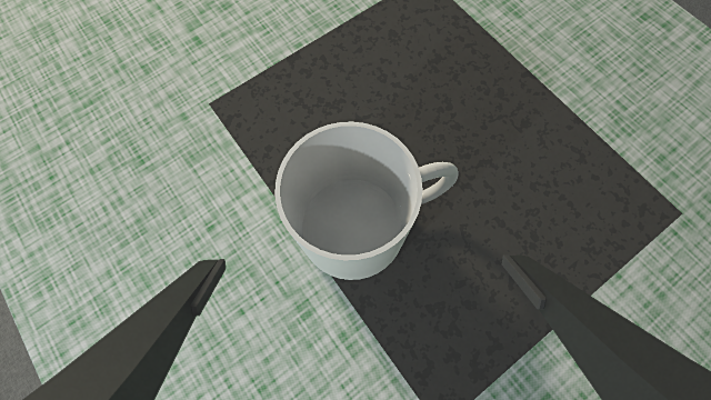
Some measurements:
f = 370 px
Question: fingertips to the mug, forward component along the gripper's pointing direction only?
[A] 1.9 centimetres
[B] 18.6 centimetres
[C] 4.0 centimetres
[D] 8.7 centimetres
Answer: B

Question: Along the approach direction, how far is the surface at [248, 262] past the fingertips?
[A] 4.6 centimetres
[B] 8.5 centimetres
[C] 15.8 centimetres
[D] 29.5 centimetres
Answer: C

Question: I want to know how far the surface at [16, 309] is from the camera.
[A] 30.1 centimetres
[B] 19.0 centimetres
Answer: A

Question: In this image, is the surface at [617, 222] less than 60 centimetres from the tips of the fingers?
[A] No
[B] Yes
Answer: B

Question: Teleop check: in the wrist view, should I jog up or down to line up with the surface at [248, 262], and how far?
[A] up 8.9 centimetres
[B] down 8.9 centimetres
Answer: B

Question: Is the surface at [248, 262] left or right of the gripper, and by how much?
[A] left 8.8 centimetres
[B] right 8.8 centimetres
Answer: A

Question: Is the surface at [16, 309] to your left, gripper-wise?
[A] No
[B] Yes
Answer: B

